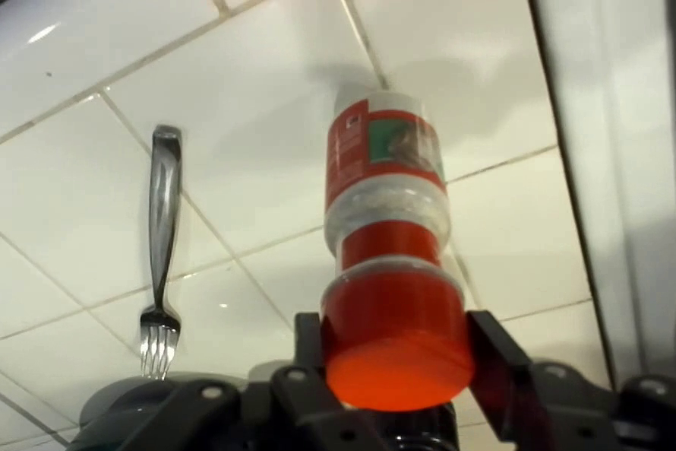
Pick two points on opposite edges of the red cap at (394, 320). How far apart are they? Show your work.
Actual span: about 4.1 cm
Edge pixels: (389, 270), (404, 410)
Span in pixels = sqrt((404 - 389)^2 + (410 - 270)^2) = 141 px
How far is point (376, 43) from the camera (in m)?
0.221
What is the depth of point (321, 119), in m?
0.247
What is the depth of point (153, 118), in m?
0.252
